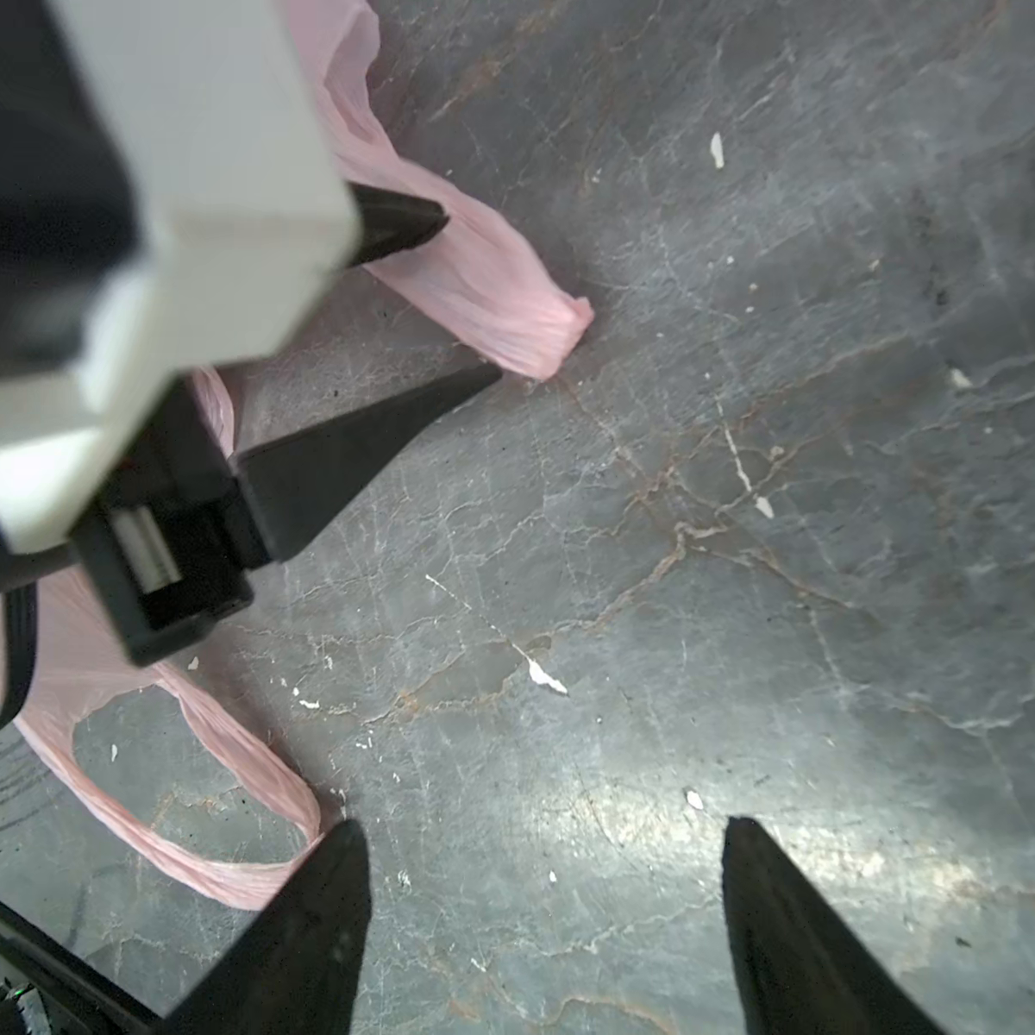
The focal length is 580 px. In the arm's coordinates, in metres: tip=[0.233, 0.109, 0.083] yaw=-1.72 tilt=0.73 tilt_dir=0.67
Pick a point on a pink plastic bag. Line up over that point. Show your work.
Pink plastic bag: pixel (475, 278)
Going straight down, the gripper lands at: (703, 716)
Error right in the picture ≈ -0.060 m
Error up in the picture ≈ 0.115 m
Picture right, in the arm's axes = (cos(yaw), sin(yaw)) = (cos(-1.72), sin(-1.72)) = (-0.149, -0.989)
Picture up, in the arm's axes = (-sin(yaw), cos(yaw)) = (0.989, -0.149)
Move = error right × picture right + error up × picture up = -0.060 × (-0.149, -0.989) + 0.115 × (0.989, -0.149) = (0.123, 0.042) m
Target = tip + move = (0.233, 0.109) + (0.123, 0.042) = (0.356, 0.151) m
Length of the move = √(0.123² + 0.042²) = 0.130 m
Lined up already (within 0.02 m)? 0.130 ≥ 0.02, so no
